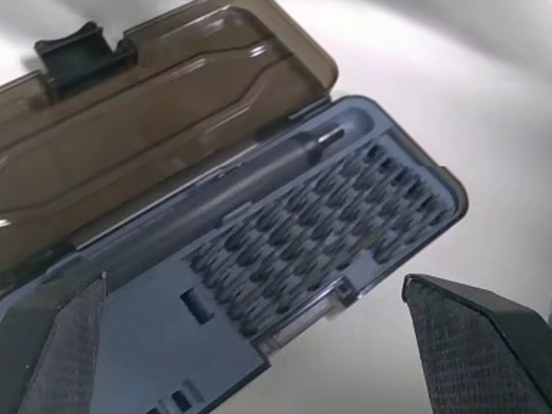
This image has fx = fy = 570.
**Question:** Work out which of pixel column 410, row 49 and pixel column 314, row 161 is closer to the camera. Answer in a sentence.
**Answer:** In the comparison between pixel column 410, row 49 and pixel column 314, row 161, the closer to the camera is pixel column 314, row 161.

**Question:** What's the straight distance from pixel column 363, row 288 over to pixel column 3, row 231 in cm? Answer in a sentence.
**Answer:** A straight line from pixel column 363, row 288 to pixel column 3, row 231 would be 15.1 cm long.

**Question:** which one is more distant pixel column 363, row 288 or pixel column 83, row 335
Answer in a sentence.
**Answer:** Ranking pixel column 363, row 288 and pixel column 83, row 335 by depth, the farther comes out as pixel column 363, row 288.

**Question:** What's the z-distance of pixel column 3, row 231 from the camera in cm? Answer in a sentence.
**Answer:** From the viewpoint of this photo, pixel column 3, row 231 is 21.9 cm away.

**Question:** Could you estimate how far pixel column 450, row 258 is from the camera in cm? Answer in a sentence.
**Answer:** The estimated depth of pixel column 450, row 258 from the camera is 27.1 cm.

